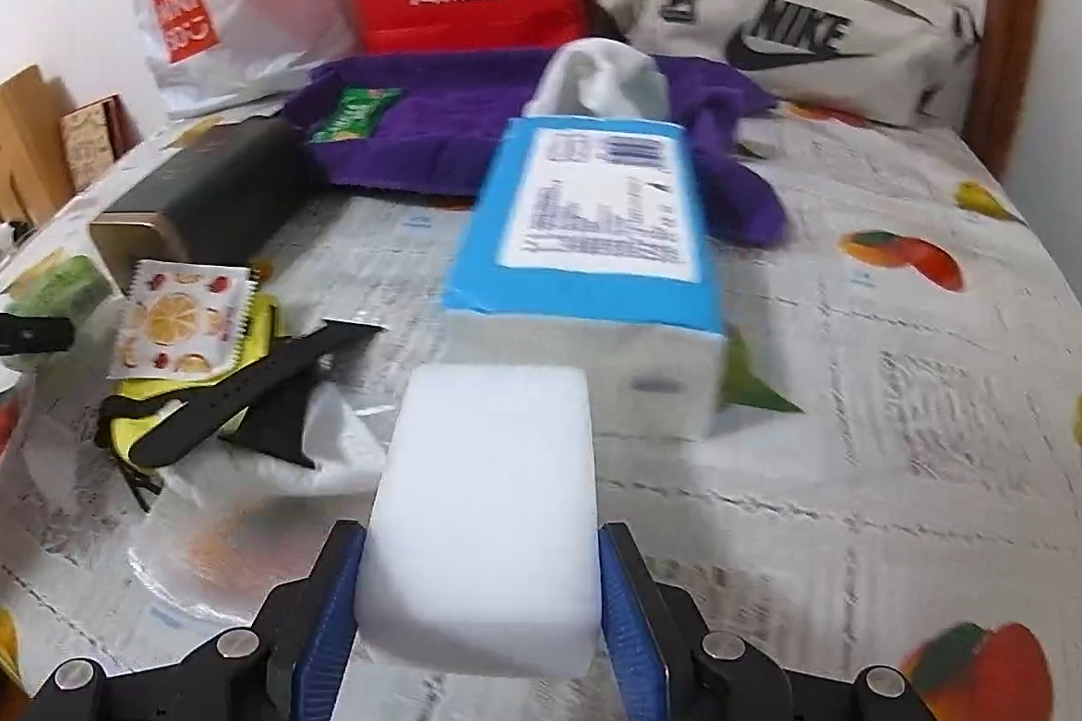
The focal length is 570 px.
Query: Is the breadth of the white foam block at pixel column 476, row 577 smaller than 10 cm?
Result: Yes.
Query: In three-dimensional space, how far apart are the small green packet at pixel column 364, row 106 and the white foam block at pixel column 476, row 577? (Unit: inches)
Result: 18
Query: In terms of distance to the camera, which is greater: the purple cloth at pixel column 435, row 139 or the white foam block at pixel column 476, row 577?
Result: purple cloth
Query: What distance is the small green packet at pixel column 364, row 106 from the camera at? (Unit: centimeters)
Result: 45
